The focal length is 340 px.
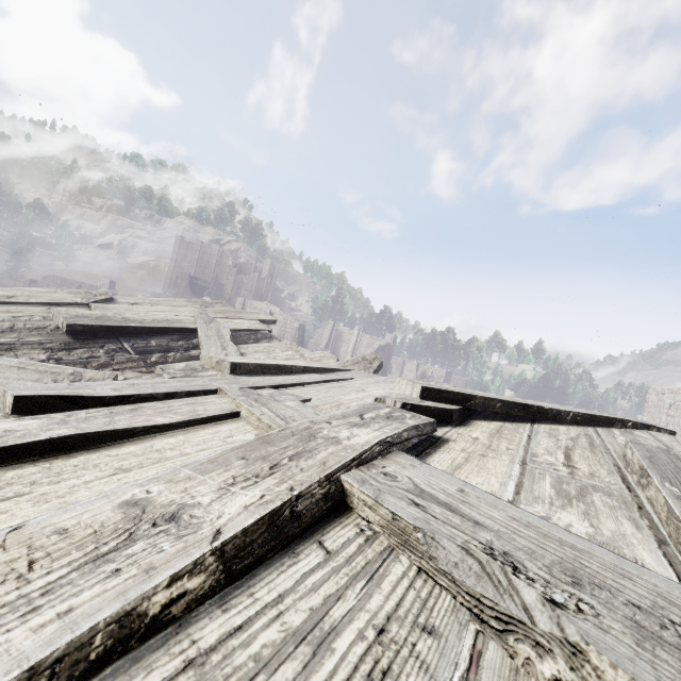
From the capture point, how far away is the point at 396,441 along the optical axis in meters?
1.97

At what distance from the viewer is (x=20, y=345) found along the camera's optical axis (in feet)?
13.9

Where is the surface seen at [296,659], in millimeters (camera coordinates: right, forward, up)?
(-95, 731, -685)

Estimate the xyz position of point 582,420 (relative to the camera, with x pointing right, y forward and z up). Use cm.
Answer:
(282, 396, -93)

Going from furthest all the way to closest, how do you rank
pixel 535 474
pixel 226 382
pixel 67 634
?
pixel 226 382 → pixel 535 474 → pixel 67 634

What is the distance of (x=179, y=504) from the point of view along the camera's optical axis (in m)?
1.12

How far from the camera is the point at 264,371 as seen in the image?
4.39 meters

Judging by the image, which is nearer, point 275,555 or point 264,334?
point 275,555

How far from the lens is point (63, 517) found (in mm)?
1024

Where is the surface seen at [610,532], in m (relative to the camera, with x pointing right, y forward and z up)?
(1.21, 1.53, -0.86)

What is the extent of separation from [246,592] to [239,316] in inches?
288

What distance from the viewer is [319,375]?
504 cm

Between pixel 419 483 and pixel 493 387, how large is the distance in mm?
81017

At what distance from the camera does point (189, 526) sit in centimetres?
100

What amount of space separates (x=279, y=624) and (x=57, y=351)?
5.01m

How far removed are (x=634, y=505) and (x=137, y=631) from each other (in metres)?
2.35

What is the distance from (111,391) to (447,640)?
256 centimetres

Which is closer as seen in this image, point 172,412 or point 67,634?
point 67,634

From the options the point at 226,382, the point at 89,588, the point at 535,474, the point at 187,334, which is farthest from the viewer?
the point at 187,334

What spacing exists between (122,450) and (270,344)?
5171 millimetres

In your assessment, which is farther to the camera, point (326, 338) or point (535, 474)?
point (326, 338)

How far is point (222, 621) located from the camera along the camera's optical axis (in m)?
0.80

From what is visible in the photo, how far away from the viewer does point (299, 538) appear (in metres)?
1.16
